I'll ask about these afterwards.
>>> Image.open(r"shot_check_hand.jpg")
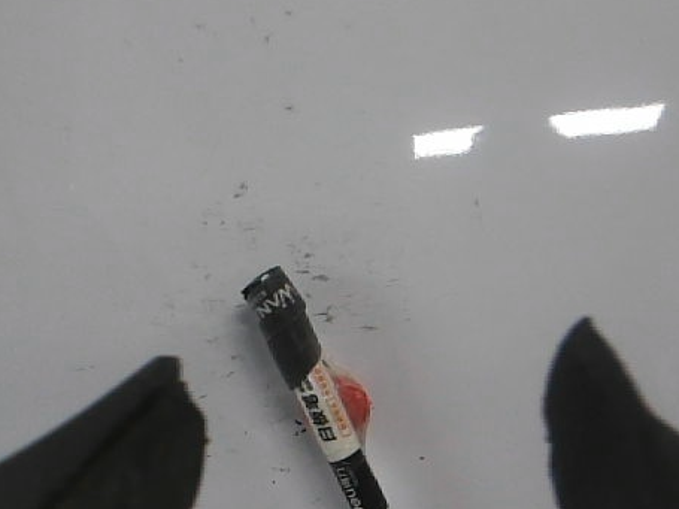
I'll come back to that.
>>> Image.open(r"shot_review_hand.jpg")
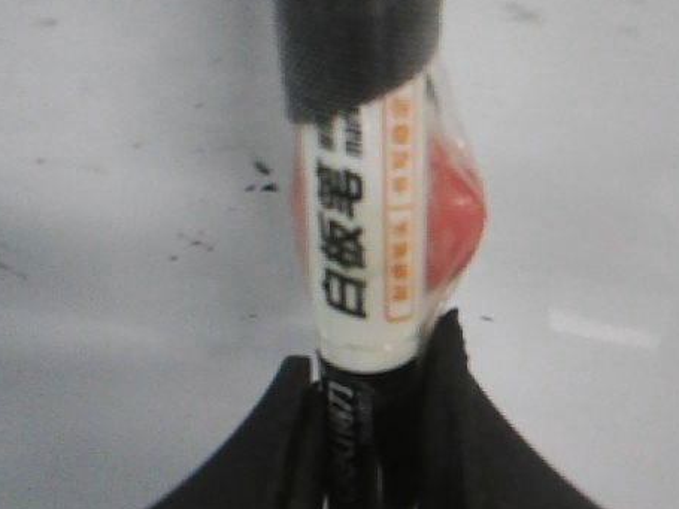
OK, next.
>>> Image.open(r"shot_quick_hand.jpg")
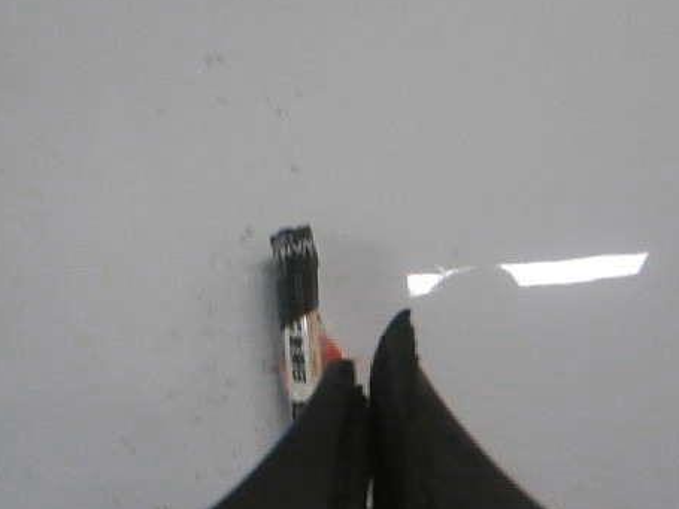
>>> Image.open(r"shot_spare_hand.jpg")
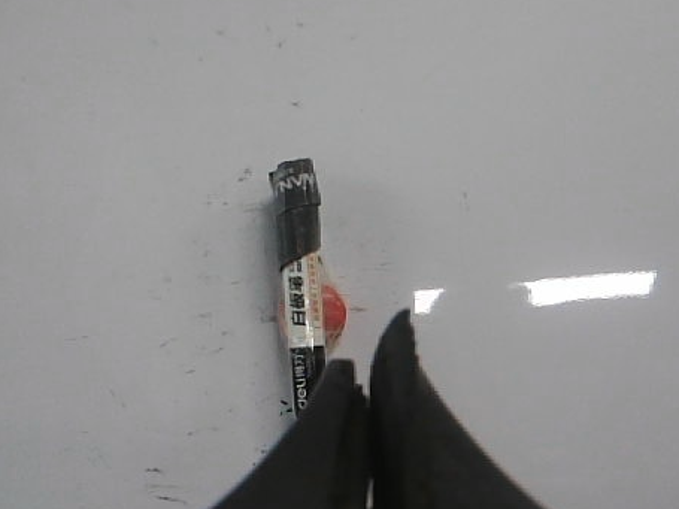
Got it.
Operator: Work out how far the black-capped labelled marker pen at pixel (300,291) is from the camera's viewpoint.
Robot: 12.1 in
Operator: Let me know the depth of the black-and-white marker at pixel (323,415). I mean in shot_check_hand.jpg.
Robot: 11.8 in
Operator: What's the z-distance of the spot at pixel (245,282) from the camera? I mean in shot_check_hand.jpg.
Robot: 12.8 in
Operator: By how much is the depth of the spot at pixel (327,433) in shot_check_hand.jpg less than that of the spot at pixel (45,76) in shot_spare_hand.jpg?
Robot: 2.2 in
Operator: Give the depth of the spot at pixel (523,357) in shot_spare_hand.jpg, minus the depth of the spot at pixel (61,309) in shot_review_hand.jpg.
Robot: 6.3 in
